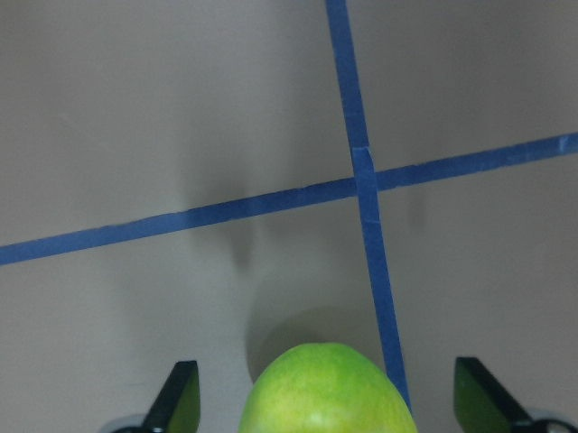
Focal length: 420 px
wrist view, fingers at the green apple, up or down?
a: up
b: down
b
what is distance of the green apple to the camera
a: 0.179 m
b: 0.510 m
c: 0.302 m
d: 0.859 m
a
